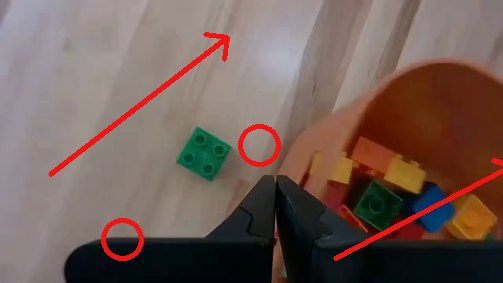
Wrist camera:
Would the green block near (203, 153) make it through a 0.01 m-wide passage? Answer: nope
